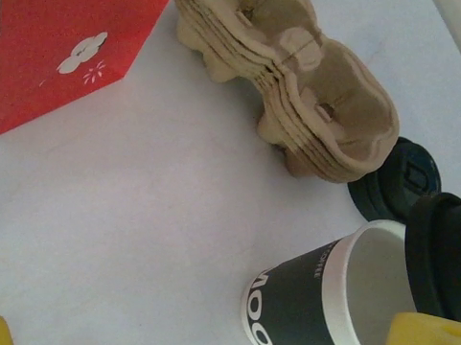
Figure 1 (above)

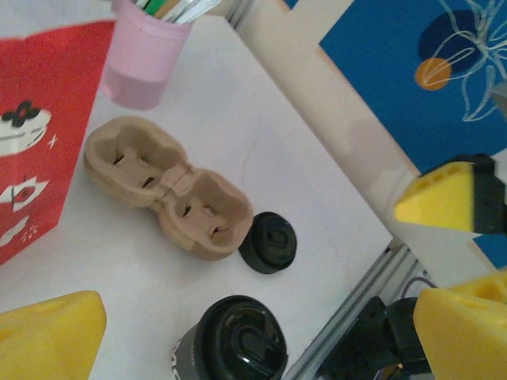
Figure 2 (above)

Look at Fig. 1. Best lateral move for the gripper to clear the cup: left.
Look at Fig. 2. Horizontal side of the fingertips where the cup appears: left
